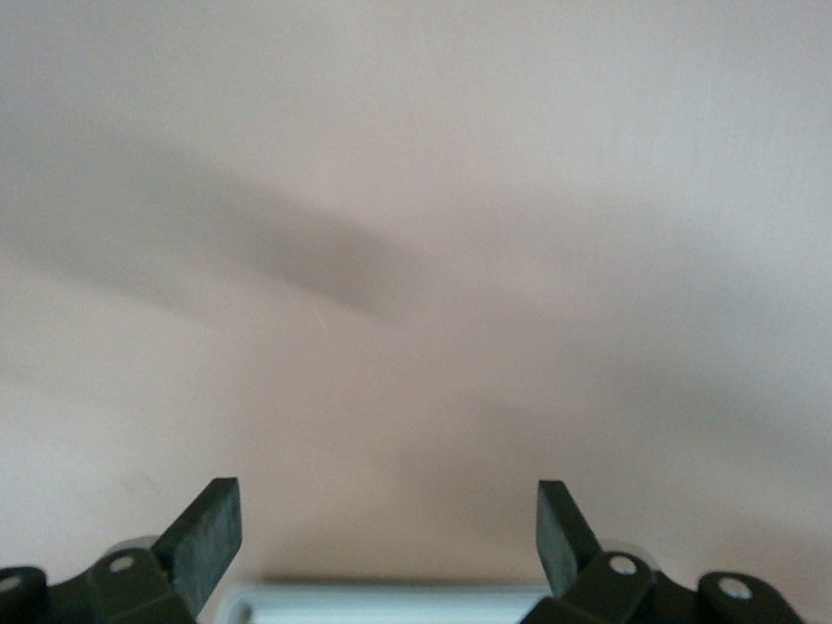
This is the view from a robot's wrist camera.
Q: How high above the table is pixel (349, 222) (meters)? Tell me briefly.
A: It's 0.000 m up.
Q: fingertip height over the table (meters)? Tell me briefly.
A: The tips are 0.124 m up.
